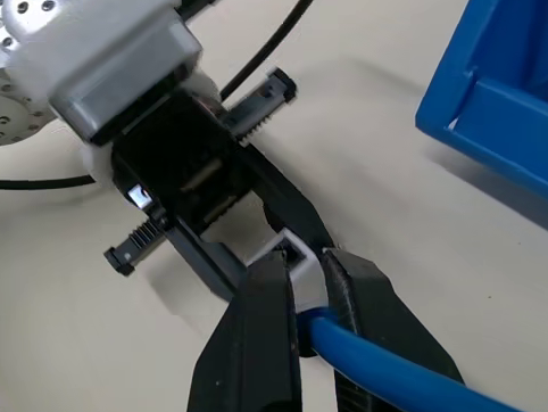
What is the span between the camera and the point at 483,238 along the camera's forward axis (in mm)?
187

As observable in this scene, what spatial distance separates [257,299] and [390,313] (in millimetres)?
21

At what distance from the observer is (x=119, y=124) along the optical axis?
139 mm

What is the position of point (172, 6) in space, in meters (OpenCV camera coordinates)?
(-0.028, -0.056, 0.126)

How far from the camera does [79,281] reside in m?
0.22

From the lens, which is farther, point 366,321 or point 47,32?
point 47,32

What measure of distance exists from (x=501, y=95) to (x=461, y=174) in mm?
57

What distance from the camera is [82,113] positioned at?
4.82 inches

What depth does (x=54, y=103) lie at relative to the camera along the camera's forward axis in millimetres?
121

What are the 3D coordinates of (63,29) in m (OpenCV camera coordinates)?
(-0.055, -0.046, 0.116)

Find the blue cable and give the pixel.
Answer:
[413,388]

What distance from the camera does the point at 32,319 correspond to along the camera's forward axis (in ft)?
0.72

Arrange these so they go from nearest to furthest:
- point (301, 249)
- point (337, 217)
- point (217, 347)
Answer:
point (217, 347), point (301, 249), point (337, 217)

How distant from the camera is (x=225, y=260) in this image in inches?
6.42

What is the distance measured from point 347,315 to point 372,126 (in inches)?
6.86

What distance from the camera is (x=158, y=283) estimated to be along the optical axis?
21.2cm

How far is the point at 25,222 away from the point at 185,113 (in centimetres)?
15.3

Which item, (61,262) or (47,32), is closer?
(47,32)
